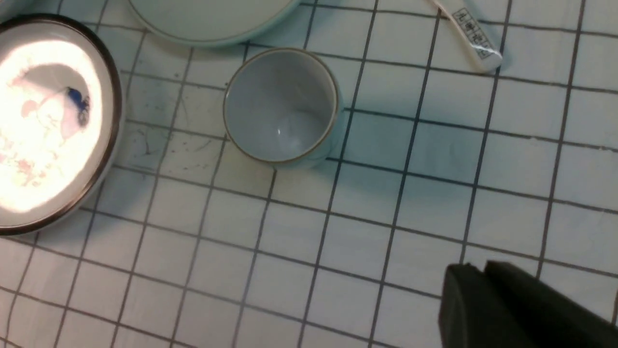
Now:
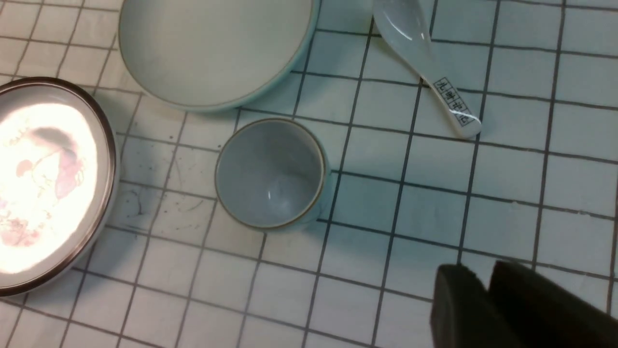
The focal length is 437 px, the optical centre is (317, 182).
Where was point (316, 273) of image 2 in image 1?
[327, 212]
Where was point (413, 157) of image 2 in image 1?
[428, 93]
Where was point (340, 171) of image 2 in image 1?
[352, 109]
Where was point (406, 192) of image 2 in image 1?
[420, 129]
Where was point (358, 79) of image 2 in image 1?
[372, 11]
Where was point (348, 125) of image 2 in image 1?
[361, 61]
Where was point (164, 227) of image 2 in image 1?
[172, 167]
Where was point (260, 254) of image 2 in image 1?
[269, 193]
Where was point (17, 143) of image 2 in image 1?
[21, 83]
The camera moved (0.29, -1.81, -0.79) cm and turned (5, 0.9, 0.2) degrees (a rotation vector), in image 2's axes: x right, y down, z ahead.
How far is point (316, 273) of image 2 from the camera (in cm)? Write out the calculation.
Same point in image 1: (327, 212)
Lens distortion: small
With the camera's turn undone = (327, 212) rotated by (-5, -0.9, -0.2) degrees = (320, 251)
Disparity in y = 251 - 273 = -22 px
Pixels from centre = 251 - 182 = 69 px
Depth = (focal length · move down - pixels from centre · move ahead) / disparity = (437 · (-1.81) - 69 · (-0.79)) / (-22) = (-790.97 - (-54.51)) / (-22) = -736.46 / (-22) = 33.5 cm
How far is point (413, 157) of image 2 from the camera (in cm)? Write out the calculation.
Same point in image 1: (428, 93)
Lens distortion: small
With the camera's turn undone = (428, 93) rotated by (-5, -0.9, -0.2) degrees = (419, 132)
Disparity in y = 132 - 157 = -25 px
Pixels from centre = 132 - 182 = -50 px
Depth = (focal length · move down - pixels from centre · move ahead) / disparity = (437 · (-1.81) - (-50) · (-0.79)) / (-25) = (-790.97 - 39.5) / (-25) = -830.47 / (-25) = 33.2 cm
